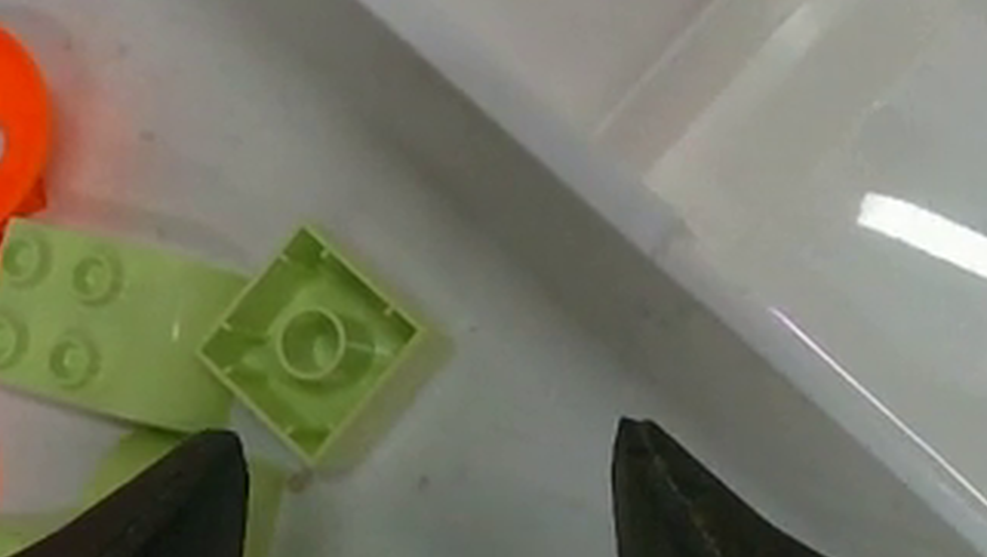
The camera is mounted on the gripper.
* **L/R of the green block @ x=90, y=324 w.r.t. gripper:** left
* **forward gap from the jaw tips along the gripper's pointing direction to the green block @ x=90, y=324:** 6.1 cm
